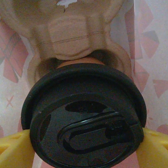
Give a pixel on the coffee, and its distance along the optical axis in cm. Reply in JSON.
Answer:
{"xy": [83, 119], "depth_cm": 7.6}

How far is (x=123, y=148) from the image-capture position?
3.34 inches

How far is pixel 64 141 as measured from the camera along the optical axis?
82 millimetres

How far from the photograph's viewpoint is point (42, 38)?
12.1cm

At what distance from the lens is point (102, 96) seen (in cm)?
6.9

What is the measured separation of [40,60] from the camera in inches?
5.13

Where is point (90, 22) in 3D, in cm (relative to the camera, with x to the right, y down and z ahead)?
(0.5, -5.1, 11.2)

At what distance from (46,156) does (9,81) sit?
2.65 inches

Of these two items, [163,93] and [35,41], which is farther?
[35,41]

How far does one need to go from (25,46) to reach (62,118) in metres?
0.10

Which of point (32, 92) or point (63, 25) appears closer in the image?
point (32, 92)

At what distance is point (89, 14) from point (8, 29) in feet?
0.24

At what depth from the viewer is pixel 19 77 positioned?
129 millimetres

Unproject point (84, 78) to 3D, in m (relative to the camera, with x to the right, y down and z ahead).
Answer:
(0.000, -0.003, 0.078)

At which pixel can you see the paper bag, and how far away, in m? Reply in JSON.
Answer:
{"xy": [167, 52], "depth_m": 0.082}

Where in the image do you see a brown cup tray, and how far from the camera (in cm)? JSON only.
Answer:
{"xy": [72, 38], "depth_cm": 11.5}

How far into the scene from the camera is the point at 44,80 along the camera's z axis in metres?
0.08

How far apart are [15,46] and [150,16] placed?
0.381 feet

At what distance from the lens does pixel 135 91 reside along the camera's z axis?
0.273ft

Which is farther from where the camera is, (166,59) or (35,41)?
(35,41)
